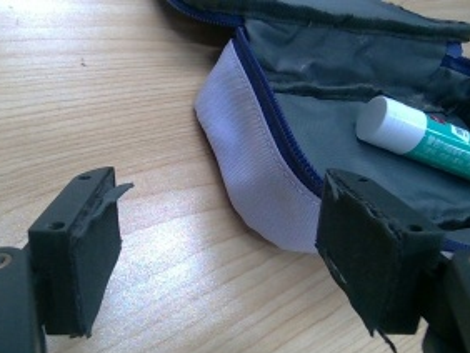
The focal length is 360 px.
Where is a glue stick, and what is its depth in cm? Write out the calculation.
Pixel: (394, 125)
Endpoints: (433, 165), (450, 125)
Apparent span = √((450 − 433)² + (165 − 125)²) = 43 px
Actual span ≈ 2.3 cm
Distance from the camera = focal length × actual span ÷ apparent span = 360 × 2.3 ÷ 43 = 19.3 cm
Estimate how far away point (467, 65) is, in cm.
24.5
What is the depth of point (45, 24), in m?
0.183
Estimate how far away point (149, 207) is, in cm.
14.7
